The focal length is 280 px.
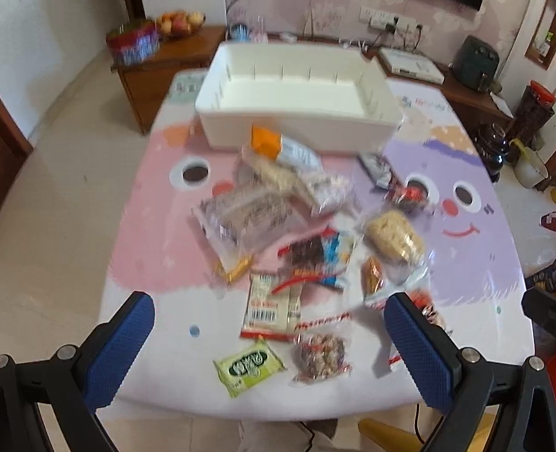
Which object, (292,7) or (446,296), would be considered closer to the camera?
(446,296)

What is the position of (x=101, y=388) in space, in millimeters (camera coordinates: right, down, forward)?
(-53, 51, 61)

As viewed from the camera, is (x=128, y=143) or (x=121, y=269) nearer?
(x=121, y=269)

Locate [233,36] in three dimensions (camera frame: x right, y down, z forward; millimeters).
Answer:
(-208, -920, 1101)

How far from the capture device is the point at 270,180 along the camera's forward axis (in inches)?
13.54

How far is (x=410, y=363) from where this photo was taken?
0.084 metres

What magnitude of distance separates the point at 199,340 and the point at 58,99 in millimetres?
2363

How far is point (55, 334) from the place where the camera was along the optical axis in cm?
82.0

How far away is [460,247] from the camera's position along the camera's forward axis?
354mm

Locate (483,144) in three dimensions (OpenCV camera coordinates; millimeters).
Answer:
(1081, -409, 1098)

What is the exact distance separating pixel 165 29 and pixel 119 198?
846 millimetres

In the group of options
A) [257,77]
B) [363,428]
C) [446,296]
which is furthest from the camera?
[363,428]

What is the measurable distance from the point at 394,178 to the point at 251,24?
49.38 inches

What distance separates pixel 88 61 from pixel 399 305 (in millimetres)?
2858

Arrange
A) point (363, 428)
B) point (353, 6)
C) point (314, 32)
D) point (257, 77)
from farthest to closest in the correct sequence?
point (314, 32) → point (353, 6) → point (363, 428) → point (257, 77)

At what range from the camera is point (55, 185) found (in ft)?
3.923

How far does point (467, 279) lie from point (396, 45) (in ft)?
4.970

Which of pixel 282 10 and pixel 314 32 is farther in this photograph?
pixel 314 32

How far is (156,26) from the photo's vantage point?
904 mm

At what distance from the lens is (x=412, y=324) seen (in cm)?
8.7

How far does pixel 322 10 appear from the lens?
3.737ft

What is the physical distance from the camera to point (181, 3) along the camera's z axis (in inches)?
39.74

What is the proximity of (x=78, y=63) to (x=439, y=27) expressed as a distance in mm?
2763
